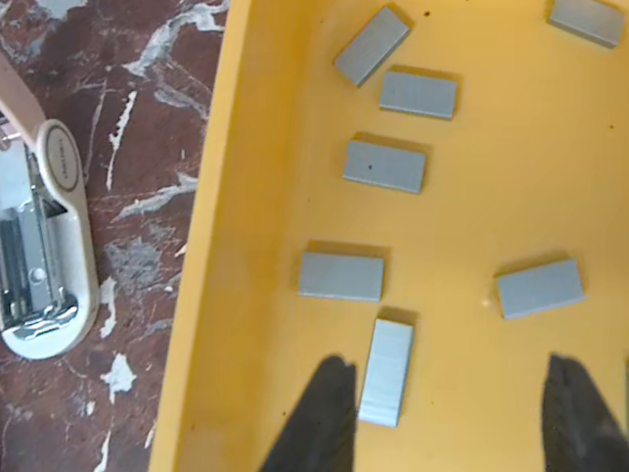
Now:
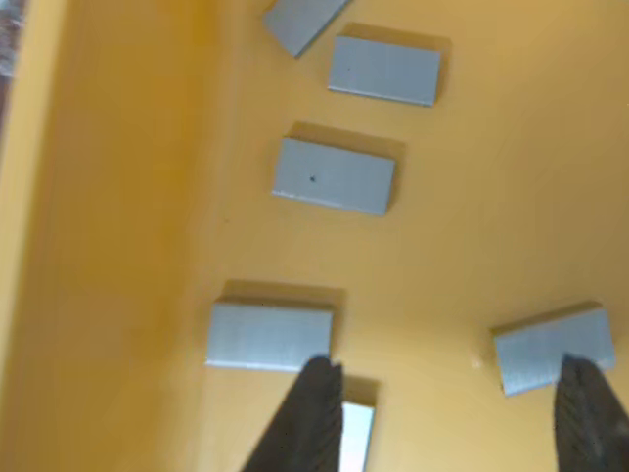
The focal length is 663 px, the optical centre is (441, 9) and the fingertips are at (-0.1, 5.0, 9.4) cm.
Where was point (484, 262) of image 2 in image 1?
[489, 226]
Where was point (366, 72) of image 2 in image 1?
[405, 96]
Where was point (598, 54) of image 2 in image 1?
[566, 84]
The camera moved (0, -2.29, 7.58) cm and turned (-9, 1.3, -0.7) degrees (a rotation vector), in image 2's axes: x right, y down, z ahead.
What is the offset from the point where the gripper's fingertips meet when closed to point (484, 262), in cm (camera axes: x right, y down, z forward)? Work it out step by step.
In image 1: (489, 226)
Lens distortion: small
Corrected for the turn = (489, 226) rotated by (9, -1.3, 0.7) degrees = (470, 116)
Disparity in y = 116 - 262 = -146 px
Pixels from centre = 116 - 9 = 107 px
Depth = (focal length * move down - pixels from centre * move ahead) / disparity = (663 * (-2.29) - 107 * 7.58) / (-146) = (-1518.27 - 811.06) / (-146) = -2329.33 / (-146) = 16.0 cm
Right of the camera ≈ 1.0 cm
Down from the camera ≈ 5.7 cm
From the fingertips = (right, down, depth) - fingertips = (1.0, 5.7, 16.0) - (-0.1, 5.0, 9.4) = (1.1, 0.7, 6.6) cm
Would closing now pinch that exact spot? no
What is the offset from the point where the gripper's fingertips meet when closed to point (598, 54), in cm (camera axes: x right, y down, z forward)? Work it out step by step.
In image 1: (566, 84)
Lens distortion: small
Corrected for the turn = (566, 84) rotated by (9, -1.3, 0.7) degrees = (550, -19)
Disparity in y = -19 - 54 = -73 px
Pixels from centre = -19 - 9 = -28 px
Depth = (focal length * move down - pixels from centre * move ahead) / disparity = (663 * (-2.29) - (-28) * 7.58) / (-73) = (-1518.27 - (-212.24)) / (-73) = -1306.03 / (-73) = 17.9 cm
Right of the camera = (x - centre x) * depth / focal length = (598 - 441) * 17.9 / 663 = 4.2 cm
Down from the camera = (y - centre y) * depth / focal length = (54 - 9) * 17.9 / 663 = 1.2 cm
From the fingertips = (right, down, depth) - fingertips = (4.2, 1.2, 17.9) - (-0.1, 5.0, 9.4) = (4.3, -3.8, 8.5) cm
Would closing now pinch that exact spot? no
